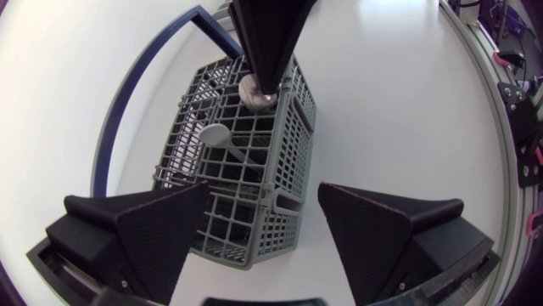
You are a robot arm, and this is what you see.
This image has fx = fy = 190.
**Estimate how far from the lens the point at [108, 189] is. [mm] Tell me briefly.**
I'd say 449mm.

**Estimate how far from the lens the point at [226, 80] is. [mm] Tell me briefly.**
I'd say 208mm.

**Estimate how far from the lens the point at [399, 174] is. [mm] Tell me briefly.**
I'd say 190mm.

